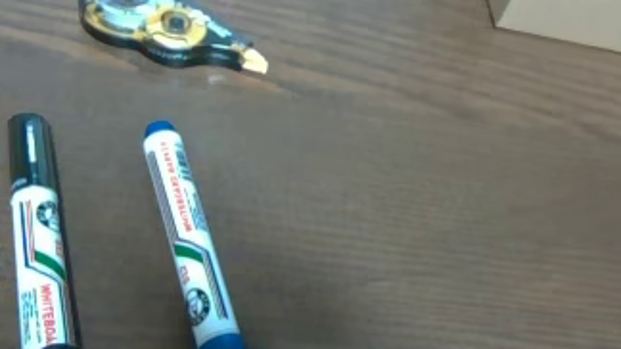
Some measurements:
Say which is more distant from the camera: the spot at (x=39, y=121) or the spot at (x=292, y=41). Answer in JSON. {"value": "spot at (x=292, y=41)"}
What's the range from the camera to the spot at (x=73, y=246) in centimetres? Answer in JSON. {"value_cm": 24.1}
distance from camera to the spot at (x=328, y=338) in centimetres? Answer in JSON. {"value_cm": 23.5}
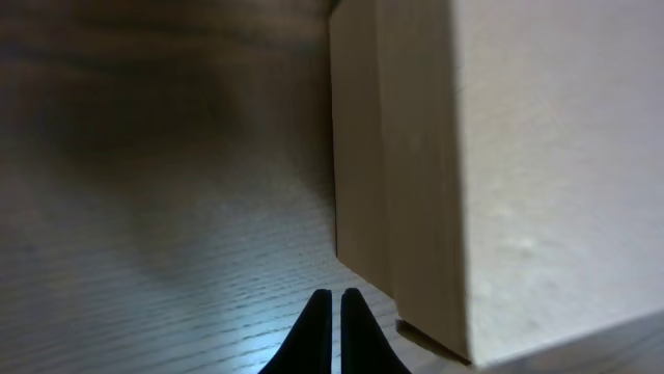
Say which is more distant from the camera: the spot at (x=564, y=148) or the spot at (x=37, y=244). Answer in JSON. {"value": "spot at (x=37, y=244)"}
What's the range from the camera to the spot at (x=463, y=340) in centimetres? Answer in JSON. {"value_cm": 8.9}
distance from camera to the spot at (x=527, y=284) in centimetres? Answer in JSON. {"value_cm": 9.2}
